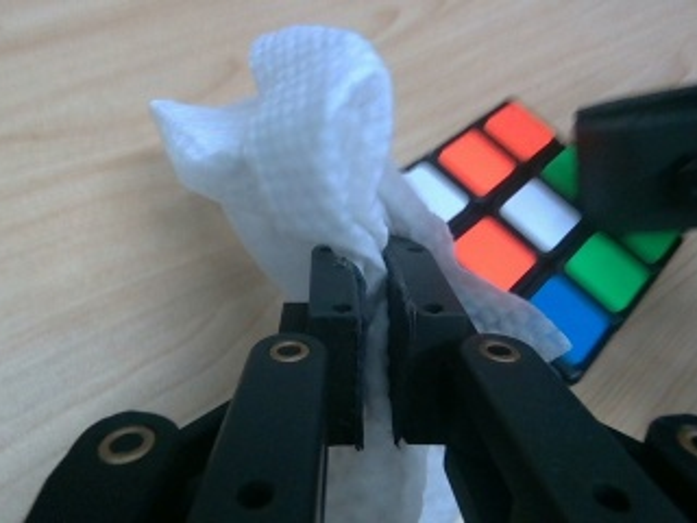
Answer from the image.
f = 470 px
1. From where the camera stands, is the spot at [44, 262] or the spot at [414, 406] closer?
The spot at [414, 406]
2. quick check: the spot at [266, 332] or the white tissue at [319, 140] closer to cam?
The white tissue at [319, 140]
3. How far back from the lens is the spot at [188, 336]?
5 inches
4. Depth check: which is nearer the camera, the spot at [519, 29] or the spot at [617, 286]?
The spot at [617, 286]
5. Report the depth value at the spot at [101, 321].
5 inches
